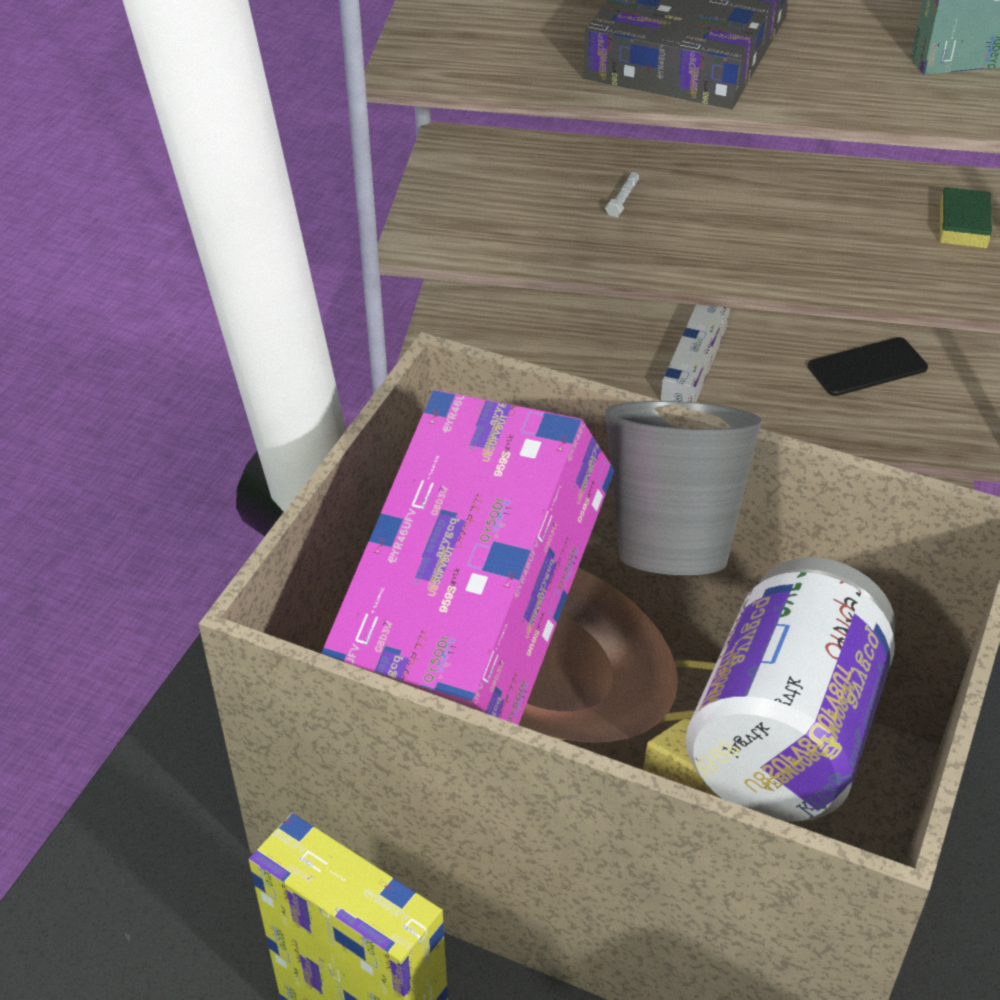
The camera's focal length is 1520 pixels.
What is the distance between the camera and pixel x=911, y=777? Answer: 97.7 cm.
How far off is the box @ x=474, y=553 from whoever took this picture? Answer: 78.4 cm.
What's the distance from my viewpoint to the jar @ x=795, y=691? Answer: 75.8 cm.
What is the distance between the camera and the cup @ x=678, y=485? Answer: 83.5 cm.
